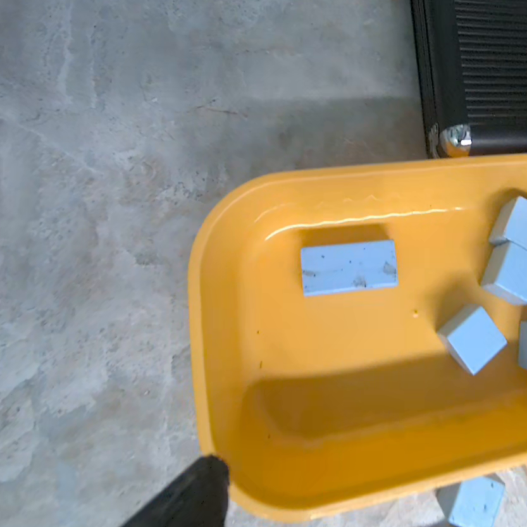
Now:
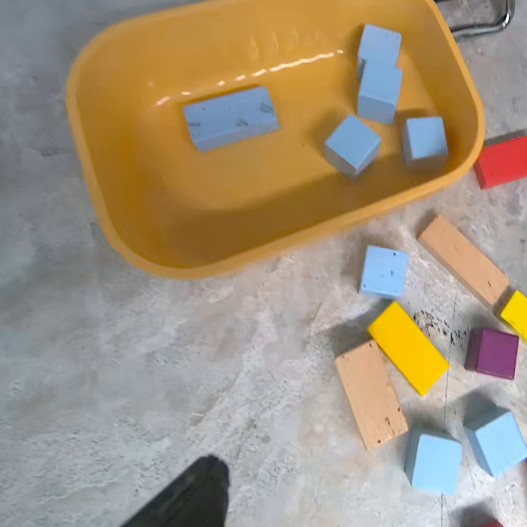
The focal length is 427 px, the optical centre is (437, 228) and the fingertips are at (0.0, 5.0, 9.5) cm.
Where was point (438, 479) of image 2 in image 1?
out of view
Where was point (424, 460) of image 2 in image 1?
out of view
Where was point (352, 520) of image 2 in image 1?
out of view
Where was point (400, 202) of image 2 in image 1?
[524, 463]
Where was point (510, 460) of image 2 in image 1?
out of view
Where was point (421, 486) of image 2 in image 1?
out of view
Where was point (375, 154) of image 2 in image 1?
[496, 356]
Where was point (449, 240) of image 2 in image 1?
out of view
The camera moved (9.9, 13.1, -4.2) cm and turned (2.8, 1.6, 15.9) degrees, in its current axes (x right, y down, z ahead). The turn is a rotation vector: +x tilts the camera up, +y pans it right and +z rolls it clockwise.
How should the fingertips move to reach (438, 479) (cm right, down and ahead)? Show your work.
In image 1: out of view, so can't triangulate
Estimated depth ~ 27.2 cm
Right of the camera ~ 0.1 cm
Down from the camera ~ 14.9 cm
Offset = (right, down, depth) - fingertips = (0.1, 14.9, 27.2) - (0.0, 5.0, 9.5) = (0.1, 9.9, 17.7) cm
If I closed now, would that point be between the fingertips? no
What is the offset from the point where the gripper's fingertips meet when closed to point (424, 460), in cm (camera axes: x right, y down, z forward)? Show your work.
In image 1: out of view, so can't triangulate
Estimated depth ~ 27.4 cm
Right of the camera ~ -0.8 cm
Down from the camera ~ 13.9 cm
Offset = (right, down, depth) - fingertips = (-0.8, 13.9, 27.4) - (0.0, 5.0, 9.5) = (-0.8, 8.9, 17.9) cm
If I closed now, would that point be between the fingertips? no
